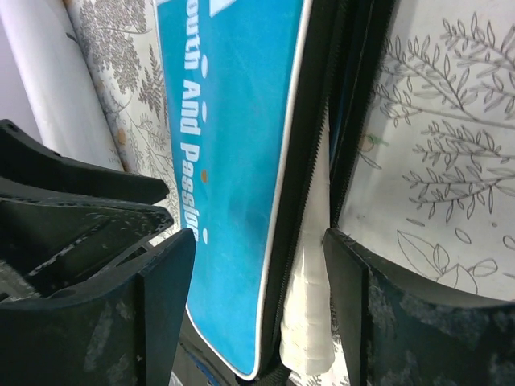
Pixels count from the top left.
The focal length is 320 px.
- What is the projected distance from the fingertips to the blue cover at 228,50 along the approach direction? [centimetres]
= 6.4
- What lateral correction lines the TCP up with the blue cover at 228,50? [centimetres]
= left: 1.3
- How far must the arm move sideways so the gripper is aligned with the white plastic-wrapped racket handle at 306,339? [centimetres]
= right: 2.5
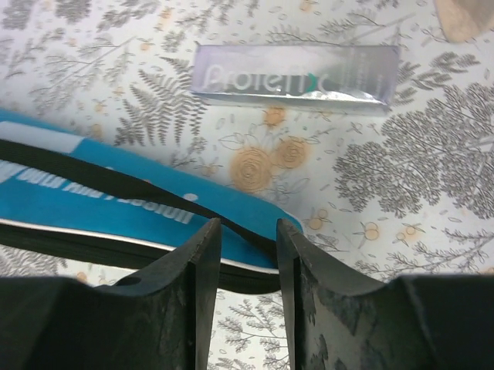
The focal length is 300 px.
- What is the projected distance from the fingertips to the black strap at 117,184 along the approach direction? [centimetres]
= 6.8
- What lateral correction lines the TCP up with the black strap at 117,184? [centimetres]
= left: 9.8
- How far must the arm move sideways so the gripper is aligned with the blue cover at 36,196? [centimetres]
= left: 15.3
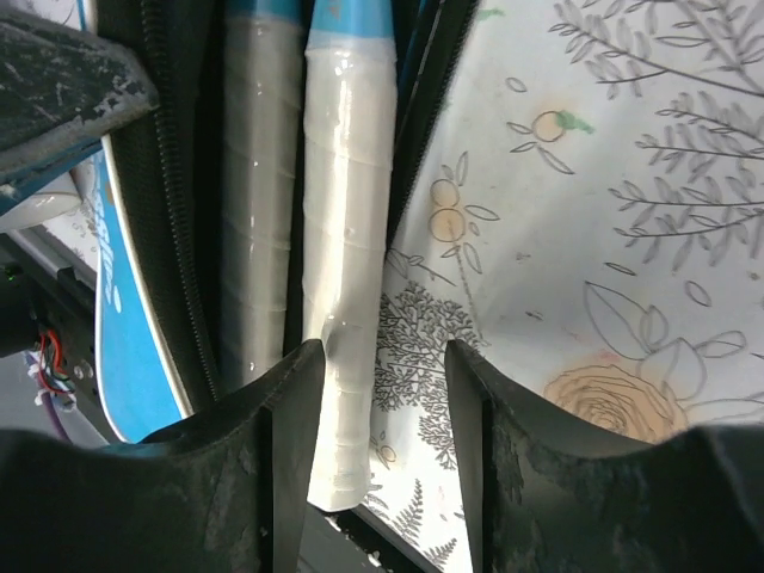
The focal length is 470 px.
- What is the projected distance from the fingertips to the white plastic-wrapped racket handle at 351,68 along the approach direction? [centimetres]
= 4.2
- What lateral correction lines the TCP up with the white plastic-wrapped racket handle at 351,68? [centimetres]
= left: 0.7
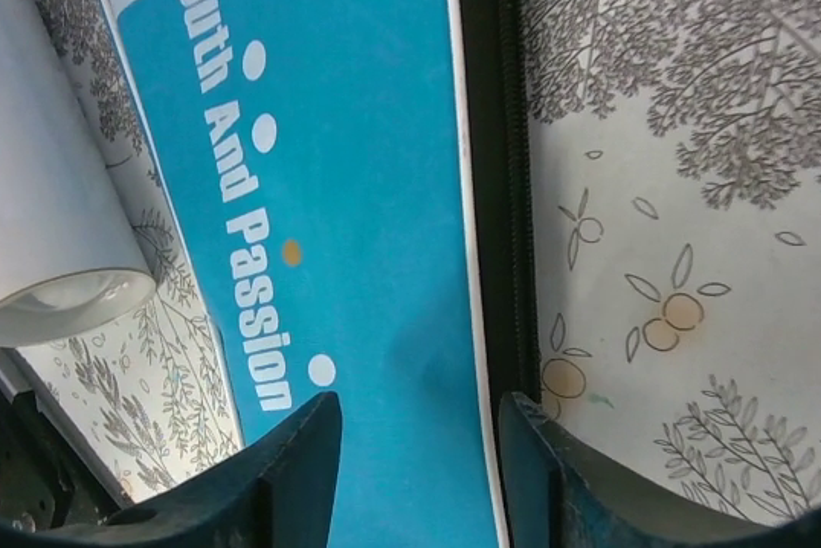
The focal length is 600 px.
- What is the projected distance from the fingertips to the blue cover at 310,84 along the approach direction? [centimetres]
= 8.8
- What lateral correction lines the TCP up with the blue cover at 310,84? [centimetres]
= left: 3.1
